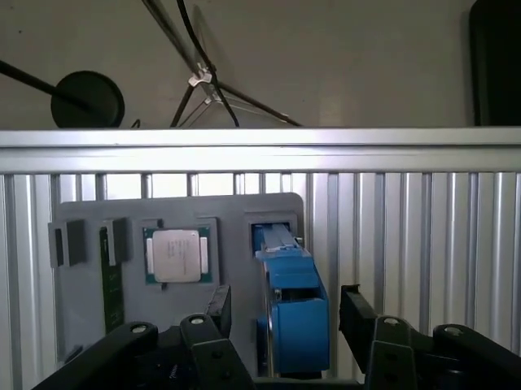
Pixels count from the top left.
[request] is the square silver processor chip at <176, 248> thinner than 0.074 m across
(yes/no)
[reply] Yes.
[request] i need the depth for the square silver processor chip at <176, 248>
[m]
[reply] 0.255 m.
